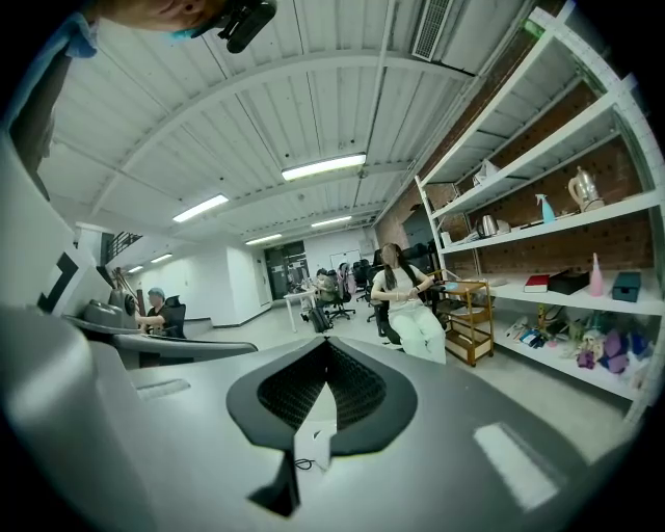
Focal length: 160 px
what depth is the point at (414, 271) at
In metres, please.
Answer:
1.429 m, roughly.
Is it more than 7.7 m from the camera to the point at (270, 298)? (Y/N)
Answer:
N
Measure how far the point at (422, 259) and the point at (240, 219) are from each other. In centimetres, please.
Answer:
Around 417.0 cm.
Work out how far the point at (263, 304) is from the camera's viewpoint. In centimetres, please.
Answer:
Roughly 506.8 cm.
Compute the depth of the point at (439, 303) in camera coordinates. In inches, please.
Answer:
Looks like 57.5 in.
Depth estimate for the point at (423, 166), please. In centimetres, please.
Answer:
It's about 222.5 cm away.
